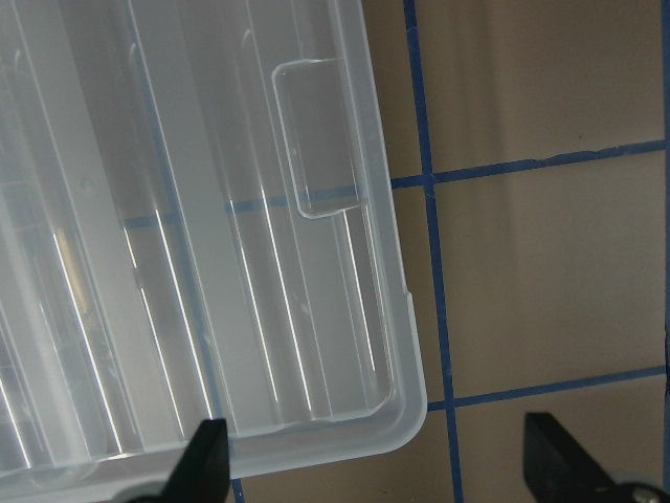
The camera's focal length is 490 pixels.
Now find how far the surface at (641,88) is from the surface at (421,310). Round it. about 12 inches
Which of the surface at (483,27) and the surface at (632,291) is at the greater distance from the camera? the surface at (632,291)
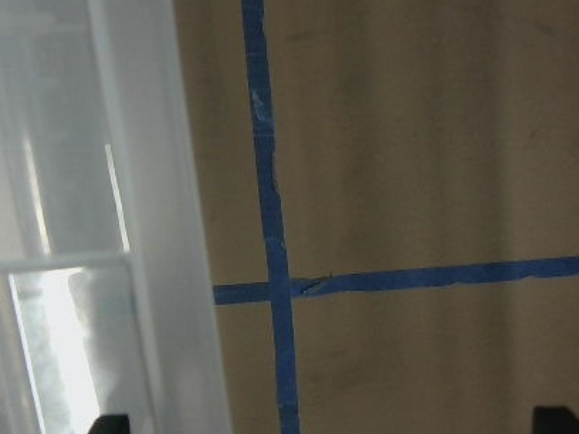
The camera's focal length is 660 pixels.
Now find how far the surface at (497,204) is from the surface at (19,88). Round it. about 9 inches
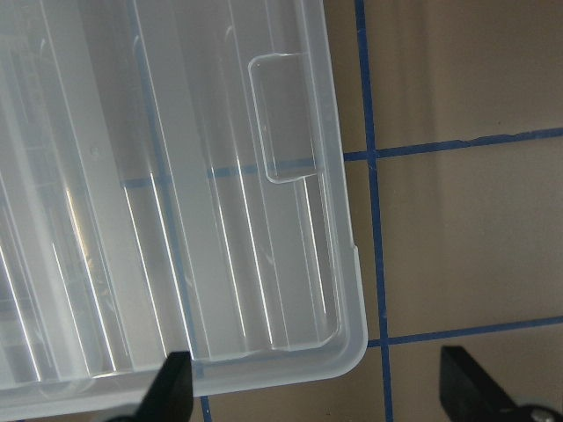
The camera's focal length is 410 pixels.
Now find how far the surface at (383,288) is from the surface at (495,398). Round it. about 16 inches
